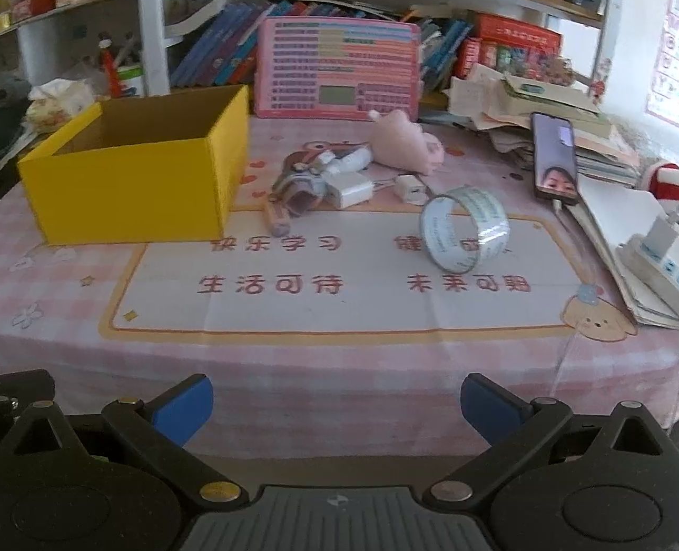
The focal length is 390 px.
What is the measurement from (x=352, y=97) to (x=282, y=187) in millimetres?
396

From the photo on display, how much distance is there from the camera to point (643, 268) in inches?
15.21

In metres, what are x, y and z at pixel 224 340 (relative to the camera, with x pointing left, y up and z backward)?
(0.096, -0.054, -0.316)

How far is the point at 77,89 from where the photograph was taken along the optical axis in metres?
0.57

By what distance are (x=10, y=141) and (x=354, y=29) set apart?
0.73m

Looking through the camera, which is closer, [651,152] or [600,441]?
[600,441]

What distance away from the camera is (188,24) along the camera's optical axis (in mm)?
651

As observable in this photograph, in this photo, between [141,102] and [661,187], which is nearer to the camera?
[141,102]

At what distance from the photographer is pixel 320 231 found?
1.444ft

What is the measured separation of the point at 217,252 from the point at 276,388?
168 mm

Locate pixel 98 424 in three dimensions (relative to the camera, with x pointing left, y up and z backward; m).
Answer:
(0.056, -0.035, -0.075)

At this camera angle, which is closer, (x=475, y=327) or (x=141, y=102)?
(x=475, y=327)

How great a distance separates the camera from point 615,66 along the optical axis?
0.88m

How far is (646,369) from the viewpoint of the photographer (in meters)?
0.31

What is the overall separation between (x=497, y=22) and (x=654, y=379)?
791mm

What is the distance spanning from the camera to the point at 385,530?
47mm

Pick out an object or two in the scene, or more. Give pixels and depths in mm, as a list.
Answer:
- white charger block [350, 188]: 467 mm
- black phone [554, 160]: 534 mm
- pink plush toy [403, 141]: 533 mm
- smaller white plug [411, 190]: 490 mm

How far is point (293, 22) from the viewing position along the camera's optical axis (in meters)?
0.67
